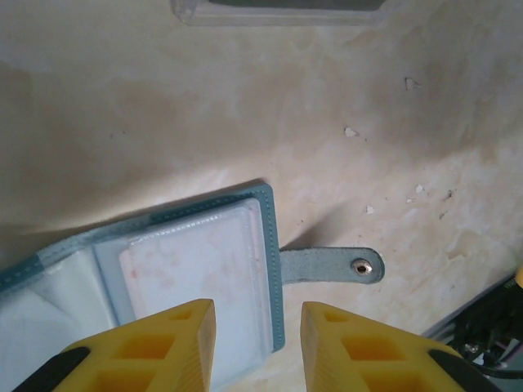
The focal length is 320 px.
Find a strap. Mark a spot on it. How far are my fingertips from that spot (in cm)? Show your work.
Where the fingertips would meet: pixel (258, 316), depth ≈ 9.4 cm
Strap: pixel (313, 265), depth ≈ 17.6 cm
Ahead = object depth − fingertip depth = 17.6 − 9.4 = 8.2 cm
Right of the fingertips ≈ 3.0 cm
Down from the fingertips ≈ 0.2 cm
Total distance = √(ahead² + right² + down²) = √(8.2² + 3.0² + 0.2²) = 8.7 cm
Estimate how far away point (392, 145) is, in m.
0.20
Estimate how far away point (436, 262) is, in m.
0.26
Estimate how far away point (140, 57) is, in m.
0.12
